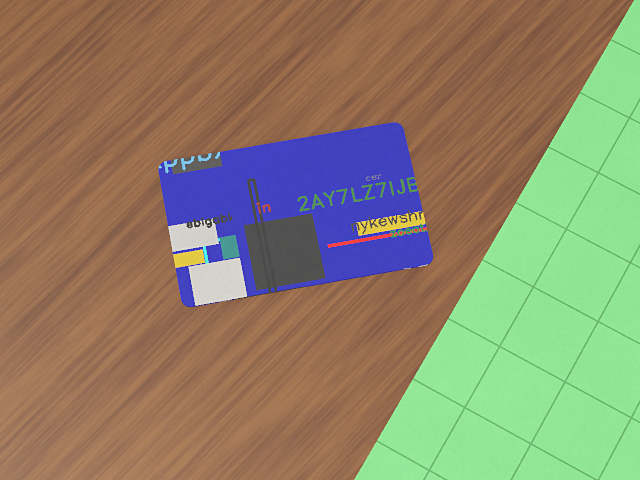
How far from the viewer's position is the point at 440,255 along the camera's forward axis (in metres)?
0.597

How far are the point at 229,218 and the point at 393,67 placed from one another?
81 millimetres

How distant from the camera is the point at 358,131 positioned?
2.011 ft

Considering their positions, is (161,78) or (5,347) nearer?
(5,347)

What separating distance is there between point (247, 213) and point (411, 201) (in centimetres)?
5.6

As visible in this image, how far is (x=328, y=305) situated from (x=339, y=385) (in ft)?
0.092

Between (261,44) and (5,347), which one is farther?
(261,44)

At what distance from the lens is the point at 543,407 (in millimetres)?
577

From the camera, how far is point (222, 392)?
0.578m

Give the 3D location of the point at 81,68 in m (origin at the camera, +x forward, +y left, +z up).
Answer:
(0.622, 0.084, 0.060)

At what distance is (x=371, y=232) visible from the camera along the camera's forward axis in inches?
23.58

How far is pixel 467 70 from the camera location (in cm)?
62.3

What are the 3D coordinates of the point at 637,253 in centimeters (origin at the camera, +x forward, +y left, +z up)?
(59.8, -10.7, -0.5)

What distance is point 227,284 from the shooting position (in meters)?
0.591

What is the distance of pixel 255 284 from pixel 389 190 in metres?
0.057

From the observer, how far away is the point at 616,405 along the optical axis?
578 millimetres

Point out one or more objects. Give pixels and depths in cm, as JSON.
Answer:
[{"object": "card", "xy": [293, 214], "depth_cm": 60.1}]
